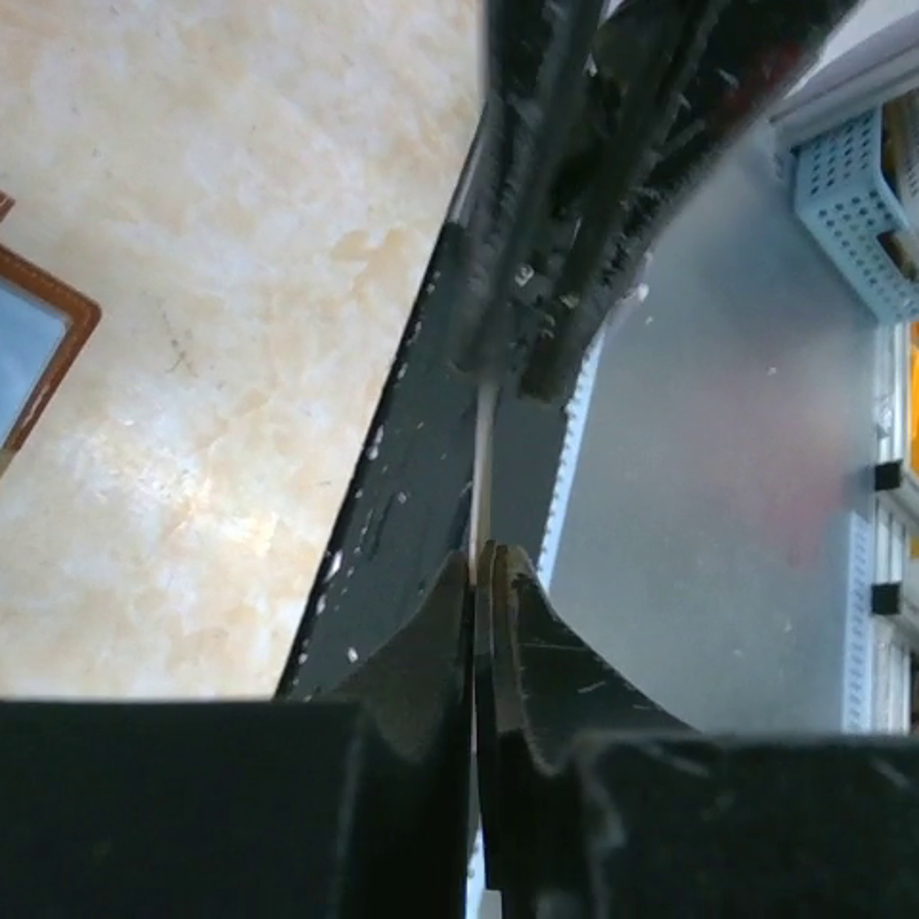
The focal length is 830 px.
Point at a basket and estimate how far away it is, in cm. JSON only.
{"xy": [849, 211], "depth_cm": 75.4}
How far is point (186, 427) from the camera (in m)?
0.33
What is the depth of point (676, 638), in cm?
52.5
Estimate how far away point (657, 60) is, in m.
0.10
